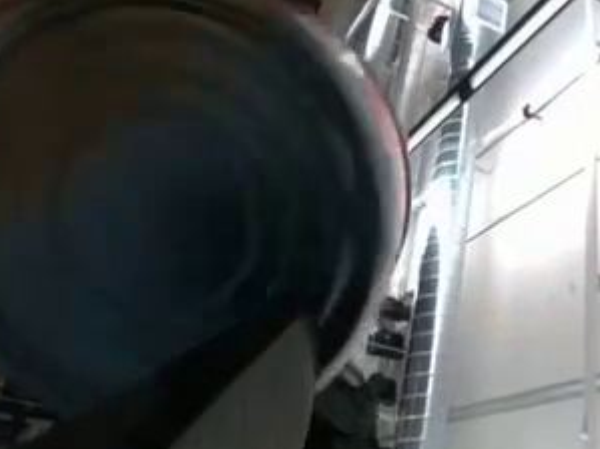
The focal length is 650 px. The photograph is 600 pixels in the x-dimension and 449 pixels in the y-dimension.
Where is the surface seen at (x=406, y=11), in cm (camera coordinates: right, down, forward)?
(87.0, -175.7, 523.1)

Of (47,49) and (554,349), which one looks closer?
(47,49)

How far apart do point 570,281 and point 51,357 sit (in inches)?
136.03

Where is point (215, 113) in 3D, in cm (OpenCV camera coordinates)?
(-1.5, -2.0, 12.3)

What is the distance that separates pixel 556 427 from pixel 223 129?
131.02 inches

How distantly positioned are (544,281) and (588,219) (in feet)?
1.44

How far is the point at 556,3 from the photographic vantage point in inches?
114.77

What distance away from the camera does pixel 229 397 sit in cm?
7.5

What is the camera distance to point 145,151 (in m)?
0.13

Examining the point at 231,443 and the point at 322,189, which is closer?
the point at 231,443

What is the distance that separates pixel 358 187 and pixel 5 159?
66mm

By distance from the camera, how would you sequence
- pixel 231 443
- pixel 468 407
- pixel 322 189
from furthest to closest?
pixel 468 407
pixel 322 189
pixel 231 443

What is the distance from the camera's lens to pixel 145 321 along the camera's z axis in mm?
132

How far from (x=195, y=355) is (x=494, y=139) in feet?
14.66

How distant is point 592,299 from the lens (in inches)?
119.21

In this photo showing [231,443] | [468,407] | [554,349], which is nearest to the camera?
[231,443]

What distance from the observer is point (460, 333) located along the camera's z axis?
4.05m

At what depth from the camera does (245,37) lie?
11.7 centimetres

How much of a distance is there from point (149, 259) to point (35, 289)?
22 millimetres

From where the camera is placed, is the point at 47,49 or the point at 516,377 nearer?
the point at 47,49

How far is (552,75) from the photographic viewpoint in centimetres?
386.0

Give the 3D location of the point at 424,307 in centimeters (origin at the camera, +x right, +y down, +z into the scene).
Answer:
(81.1, 54.1, 418.3)

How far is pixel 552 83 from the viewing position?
383.8 centimetres
